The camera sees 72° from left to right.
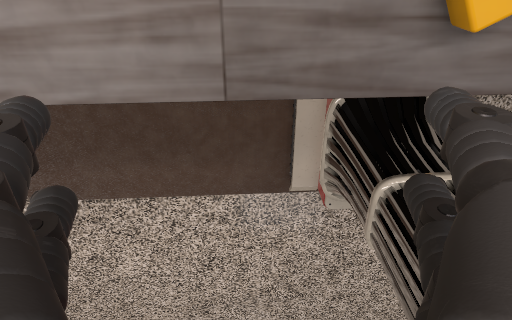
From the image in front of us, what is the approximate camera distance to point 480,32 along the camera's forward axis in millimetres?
434

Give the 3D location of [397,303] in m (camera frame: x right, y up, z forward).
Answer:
(0.789, -0.800, 1.981)

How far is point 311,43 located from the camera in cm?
42.9

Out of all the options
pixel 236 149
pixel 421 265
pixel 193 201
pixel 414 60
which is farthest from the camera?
pixel 193 201

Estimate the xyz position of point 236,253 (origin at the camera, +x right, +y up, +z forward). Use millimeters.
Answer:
(-94, -450, 1711)

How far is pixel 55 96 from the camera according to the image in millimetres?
445

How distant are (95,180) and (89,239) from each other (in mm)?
352

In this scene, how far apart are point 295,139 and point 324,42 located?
81.1 centimetres

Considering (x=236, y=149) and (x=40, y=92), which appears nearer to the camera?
(x=40, y=92)

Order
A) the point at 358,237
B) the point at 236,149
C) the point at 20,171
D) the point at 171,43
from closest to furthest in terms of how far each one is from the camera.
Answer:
the point at 20,171 < the point at 171,43 < the point at 236,149 < the point at 358,237

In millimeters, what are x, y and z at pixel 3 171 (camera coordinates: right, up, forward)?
(-58, -3, 81)

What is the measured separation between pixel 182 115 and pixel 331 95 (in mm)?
921

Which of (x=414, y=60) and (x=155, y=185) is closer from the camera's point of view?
(x=414, y=60)

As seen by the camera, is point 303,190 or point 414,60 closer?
point 414,60

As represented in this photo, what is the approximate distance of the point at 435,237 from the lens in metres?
0.114

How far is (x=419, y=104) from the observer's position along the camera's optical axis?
1016 millimetres

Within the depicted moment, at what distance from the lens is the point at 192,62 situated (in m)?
0.433

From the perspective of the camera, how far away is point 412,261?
2.146ft

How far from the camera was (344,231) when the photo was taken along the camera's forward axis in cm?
167.7

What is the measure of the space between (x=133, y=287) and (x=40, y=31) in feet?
5.379

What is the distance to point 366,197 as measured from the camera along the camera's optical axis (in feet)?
2.864

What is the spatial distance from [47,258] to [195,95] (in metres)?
0.366

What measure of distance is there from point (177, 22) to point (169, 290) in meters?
1.673
